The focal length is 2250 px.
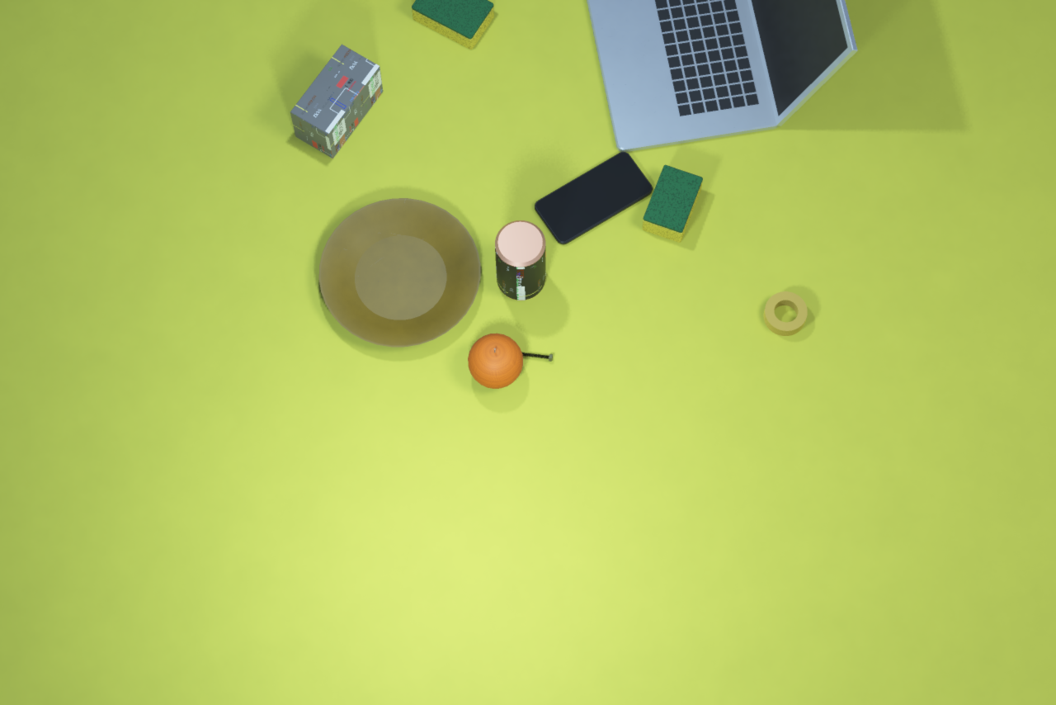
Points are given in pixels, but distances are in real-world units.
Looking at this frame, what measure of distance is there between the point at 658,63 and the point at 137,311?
0.796m

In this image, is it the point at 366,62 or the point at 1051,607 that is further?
the point at 366,62

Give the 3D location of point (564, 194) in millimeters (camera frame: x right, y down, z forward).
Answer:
(50, -215, 3072)

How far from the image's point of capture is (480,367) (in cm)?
292.9

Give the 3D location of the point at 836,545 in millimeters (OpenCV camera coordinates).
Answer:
(396, 248, 2901)

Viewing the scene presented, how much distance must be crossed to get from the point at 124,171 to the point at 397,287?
41.7 centimetres

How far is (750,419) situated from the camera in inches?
116.64

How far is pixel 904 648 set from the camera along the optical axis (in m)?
2.851

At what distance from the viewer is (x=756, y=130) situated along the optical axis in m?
3.107

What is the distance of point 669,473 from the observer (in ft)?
9.635

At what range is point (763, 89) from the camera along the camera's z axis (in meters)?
3.124

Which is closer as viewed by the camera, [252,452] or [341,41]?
[252,452]

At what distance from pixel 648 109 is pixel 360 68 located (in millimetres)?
401

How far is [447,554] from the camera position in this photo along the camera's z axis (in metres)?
2.899

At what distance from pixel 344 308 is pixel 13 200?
488 millimetres

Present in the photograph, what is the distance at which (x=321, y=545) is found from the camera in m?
2.904

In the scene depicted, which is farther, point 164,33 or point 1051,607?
point 164,33

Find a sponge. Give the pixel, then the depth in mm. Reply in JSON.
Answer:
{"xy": [672, 203], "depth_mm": 3033}
